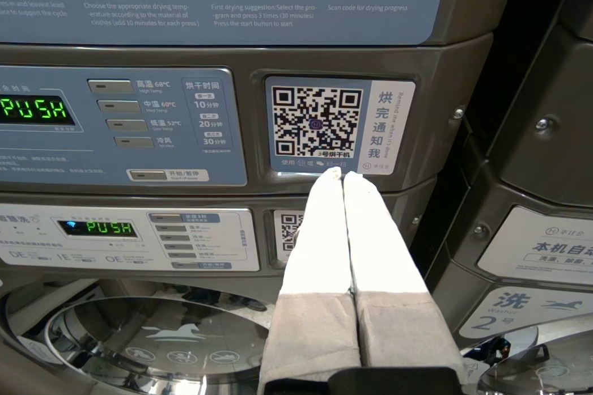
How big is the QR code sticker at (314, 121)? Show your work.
True span ≈ 6.0 cm
Endpoints: (273, 120), (358, 123)
Apparent span = sqrt((358 - 273)^2 + (123 - 120)^2) = 85 px
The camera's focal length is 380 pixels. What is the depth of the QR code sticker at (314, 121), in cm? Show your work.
Depth = focal length * true span / apparent span = 380 * 6.0 / 85 = 26.8 cm
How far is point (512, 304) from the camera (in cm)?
45.4
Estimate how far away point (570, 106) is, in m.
0.264
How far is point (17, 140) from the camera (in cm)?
27.2
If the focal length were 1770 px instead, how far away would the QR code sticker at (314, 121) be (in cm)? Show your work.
Depth = focal length * true span / apparent span = 1770 * 6.0 / 85 = 124.9 cm
